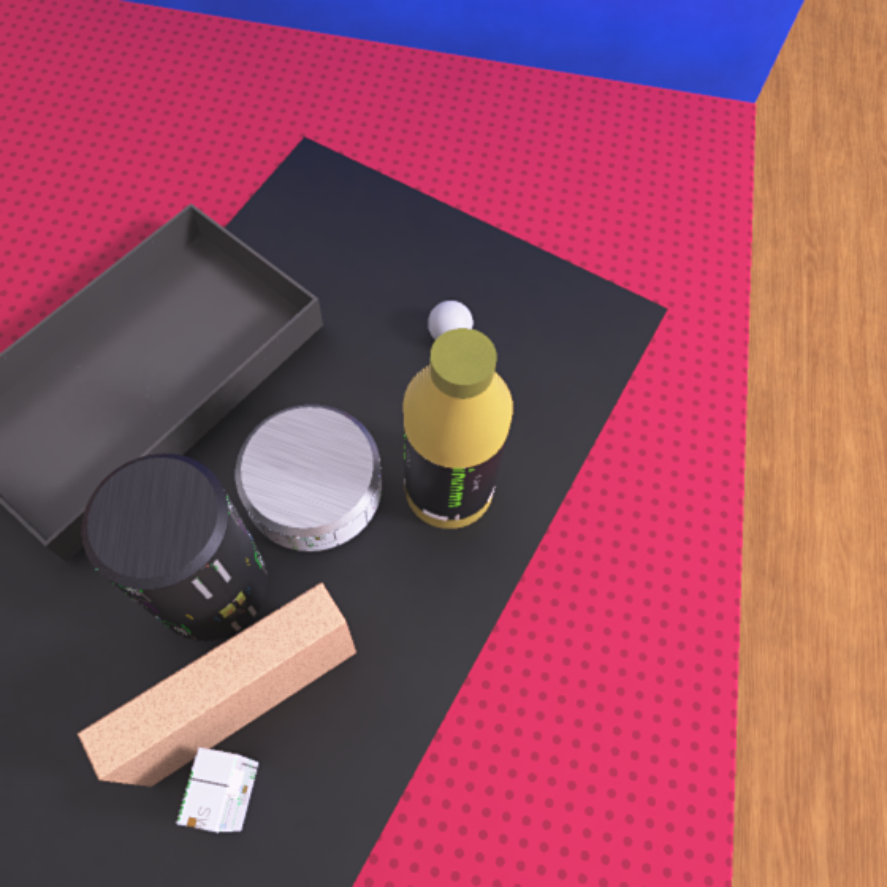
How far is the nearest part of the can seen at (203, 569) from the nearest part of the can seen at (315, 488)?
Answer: about 9mm
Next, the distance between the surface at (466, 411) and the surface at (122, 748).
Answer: about 218mm
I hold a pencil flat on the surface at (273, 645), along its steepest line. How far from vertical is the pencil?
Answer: about 90 degrees
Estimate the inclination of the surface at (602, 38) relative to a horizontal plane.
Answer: about 90 degrees
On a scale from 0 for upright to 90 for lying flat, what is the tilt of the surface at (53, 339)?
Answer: about 1 degree
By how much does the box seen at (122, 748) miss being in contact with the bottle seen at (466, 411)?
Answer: about 79mm
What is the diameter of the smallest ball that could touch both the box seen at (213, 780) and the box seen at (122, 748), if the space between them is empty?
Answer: about 8mm
